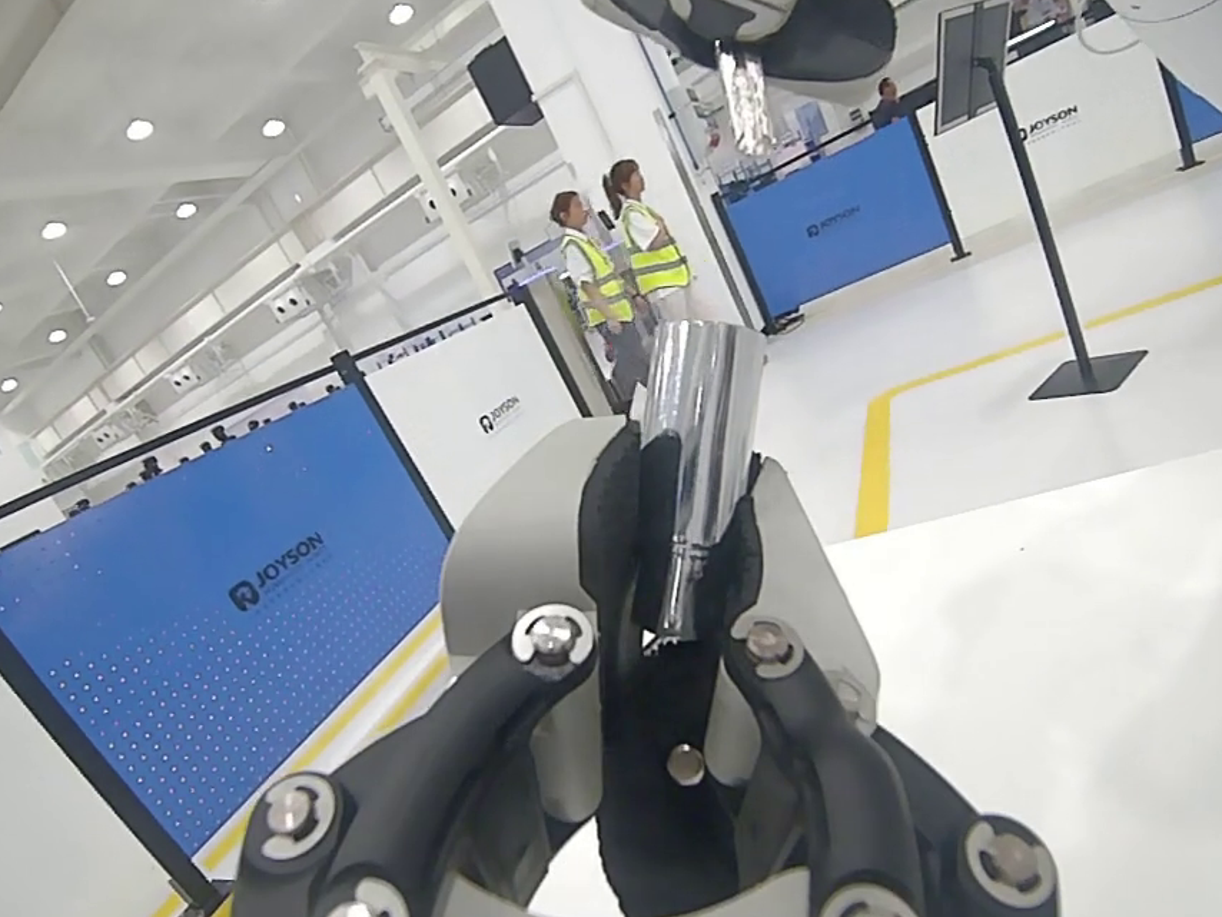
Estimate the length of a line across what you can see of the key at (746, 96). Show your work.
Actual size: about 1.7 cm
Opposite edges: (737, 51), (759, 154)
Apparent size = sqrt((759 - 737)^2 + (154 - 51)^2) = 105 px
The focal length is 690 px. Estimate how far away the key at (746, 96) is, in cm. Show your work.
Depth = focal length * actual size / apparent size = 690 * 1.7 / 105 = 11.2 cm
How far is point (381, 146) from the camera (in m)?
5.508
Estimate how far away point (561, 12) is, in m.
3.855
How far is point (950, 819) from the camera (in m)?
0.076
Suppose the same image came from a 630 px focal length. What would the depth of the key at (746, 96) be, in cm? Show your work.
Depth = focal length * actual size / apparent size = 630 * 1.7 / 105 = 10.2 cm
